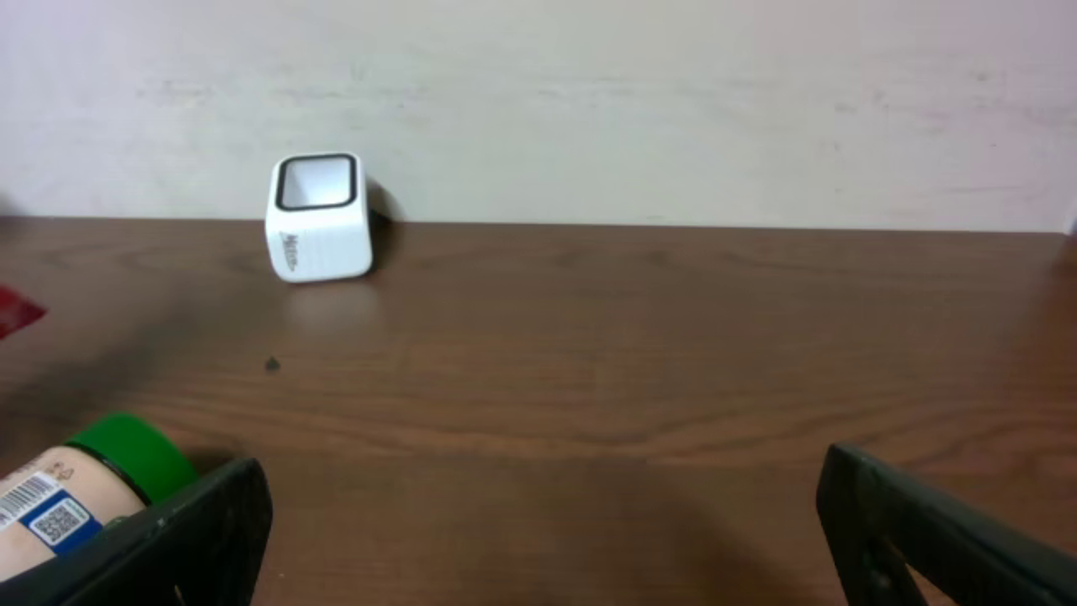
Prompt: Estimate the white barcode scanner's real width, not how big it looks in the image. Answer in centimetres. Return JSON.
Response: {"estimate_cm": 8.4}

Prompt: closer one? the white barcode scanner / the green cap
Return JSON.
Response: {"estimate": "green cap"}

